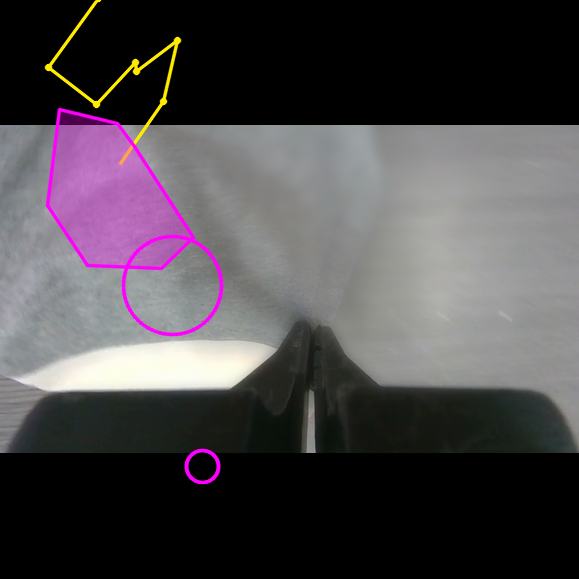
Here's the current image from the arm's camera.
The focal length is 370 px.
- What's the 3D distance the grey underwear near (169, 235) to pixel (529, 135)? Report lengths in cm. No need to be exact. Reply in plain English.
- The segment joining the grey underwear near (169, 235) and pixel (529, 135) has a length of 17 cm.
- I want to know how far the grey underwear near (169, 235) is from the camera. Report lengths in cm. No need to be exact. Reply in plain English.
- The range from the camera to the grey underwear near (169, 235) is 17 cm.
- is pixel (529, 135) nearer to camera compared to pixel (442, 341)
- yes
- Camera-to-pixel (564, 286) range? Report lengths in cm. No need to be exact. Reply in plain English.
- The z-distance from the camera to pixel (564, 286) is 18 cm.
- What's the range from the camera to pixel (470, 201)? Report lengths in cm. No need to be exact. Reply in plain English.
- Measured from the camera, pixel (470, 201) is 17 cm away.
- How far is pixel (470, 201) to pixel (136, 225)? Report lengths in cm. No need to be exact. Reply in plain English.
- Taking depth into account, pixel (470, 201) and pixel (136, 225) are 16 cm apart.
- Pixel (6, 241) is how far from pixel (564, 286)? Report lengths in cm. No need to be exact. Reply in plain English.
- The Euclidean distance from pixel (564, 286) to pixel (6, 241) measures 28 cm.
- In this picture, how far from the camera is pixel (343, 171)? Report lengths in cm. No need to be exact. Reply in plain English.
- The z-distance from the camera to pixel (343, 171) is 17 cm.
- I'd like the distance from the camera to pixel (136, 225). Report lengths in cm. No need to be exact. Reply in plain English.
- The distance between the lens and pixel (136, 225) is 17 cm.
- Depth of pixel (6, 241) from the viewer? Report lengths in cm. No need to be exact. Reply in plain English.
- Seen from the camera, pixel (6, 241) lies at a depth of 18 cm.
